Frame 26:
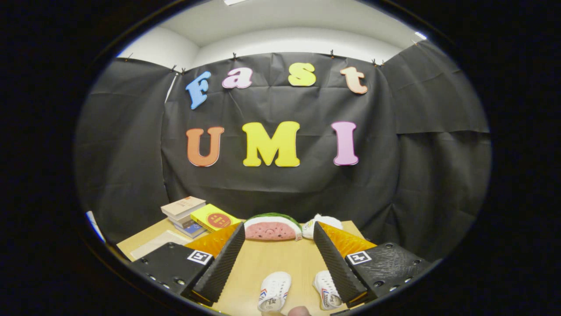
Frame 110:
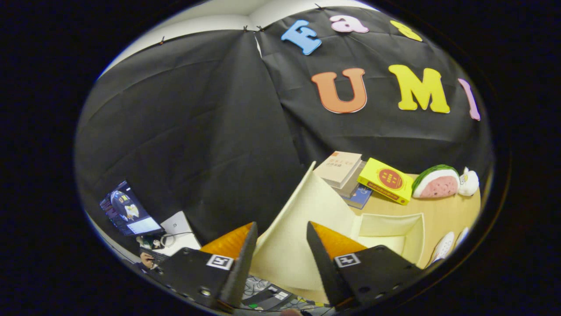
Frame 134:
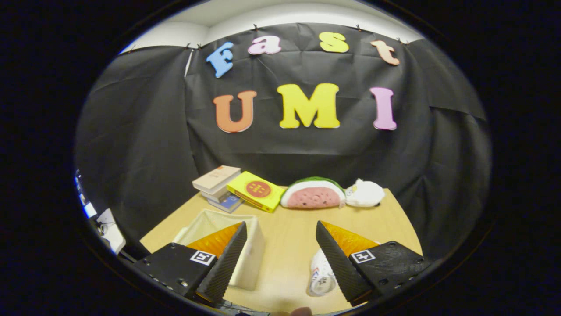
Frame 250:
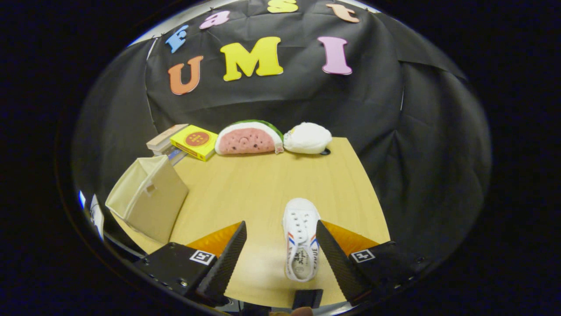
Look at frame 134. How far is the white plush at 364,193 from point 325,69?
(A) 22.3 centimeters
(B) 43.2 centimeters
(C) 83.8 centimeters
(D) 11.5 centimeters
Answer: (C) 83.8 centimeters
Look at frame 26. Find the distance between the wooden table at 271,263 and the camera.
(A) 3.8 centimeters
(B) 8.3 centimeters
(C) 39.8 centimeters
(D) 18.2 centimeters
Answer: (C) 39.8 centimeters
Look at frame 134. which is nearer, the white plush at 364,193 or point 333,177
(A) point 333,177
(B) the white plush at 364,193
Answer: (B) the white plush at 364,193
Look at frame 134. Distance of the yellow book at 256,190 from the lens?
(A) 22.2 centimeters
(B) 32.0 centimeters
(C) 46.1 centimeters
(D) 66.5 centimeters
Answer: (D) 66.5 centimeters
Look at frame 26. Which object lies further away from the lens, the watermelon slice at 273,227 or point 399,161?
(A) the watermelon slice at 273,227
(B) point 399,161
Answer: (B) point 399,161
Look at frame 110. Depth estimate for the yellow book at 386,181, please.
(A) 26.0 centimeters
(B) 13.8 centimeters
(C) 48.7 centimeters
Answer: (C) 48.7 centimeters
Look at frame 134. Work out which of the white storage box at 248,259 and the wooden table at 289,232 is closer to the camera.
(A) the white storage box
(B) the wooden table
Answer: (A) the white storage box
